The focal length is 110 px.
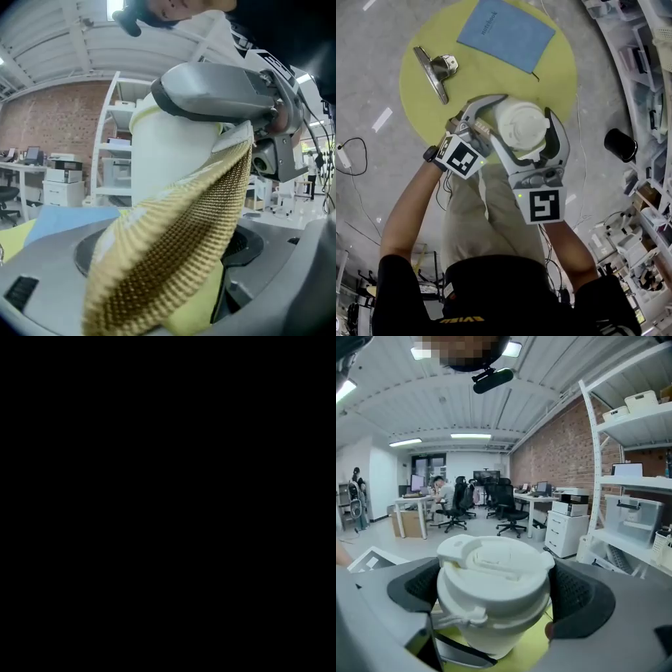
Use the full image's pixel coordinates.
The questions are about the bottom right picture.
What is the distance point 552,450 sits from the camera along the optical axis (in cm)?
212.0

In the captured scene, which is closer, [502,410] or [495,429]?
[502,410]

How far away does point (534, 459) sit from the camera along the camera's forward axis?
2872mm

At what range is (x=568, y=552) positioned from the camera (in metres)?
1.29

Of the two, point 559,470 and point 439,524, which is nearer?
point 559,470

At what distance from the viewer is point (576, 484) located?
63.85 inches

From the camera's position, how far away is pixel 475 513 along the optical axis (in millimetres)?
3437

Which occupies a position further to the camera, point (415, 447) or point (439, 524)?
point (415, 447)

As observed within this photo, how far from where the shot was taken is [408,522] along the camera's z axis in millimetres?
1598

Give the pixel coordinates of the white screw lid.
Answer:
(494, 569)

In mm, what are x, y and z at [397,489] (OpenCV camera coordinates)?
(-4314, -650, 3256)

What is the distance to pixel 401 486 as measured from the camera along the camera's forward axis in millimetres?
1634

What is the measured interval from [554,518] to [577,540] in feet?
1.46

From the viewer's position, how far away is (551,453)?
218.7cm

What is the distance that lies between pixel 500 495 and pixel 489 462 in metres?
2.96

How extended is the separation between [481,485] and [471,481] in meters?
1.63

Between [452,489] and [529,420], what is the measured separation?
283.8cm

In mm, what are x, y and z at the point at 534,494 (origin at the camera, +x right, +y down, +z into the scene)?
(606, -203, 2144)
